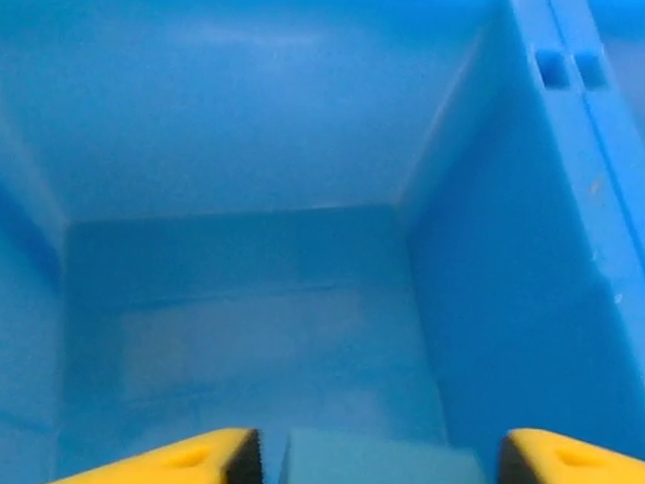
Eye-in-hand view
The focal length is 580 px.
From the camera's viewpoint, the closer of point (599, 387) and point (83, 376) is point (599, 387).
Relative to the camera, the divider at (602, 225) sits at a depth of 115 mm.
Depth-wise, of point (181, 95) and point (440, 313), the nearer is point (181, 95).
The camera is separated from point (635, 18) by 153 mm.
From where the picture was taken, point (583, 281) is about 117 mm away.
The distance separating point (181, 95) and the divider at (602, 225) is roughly 110 mm.
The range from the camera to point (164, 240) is 213 mm.
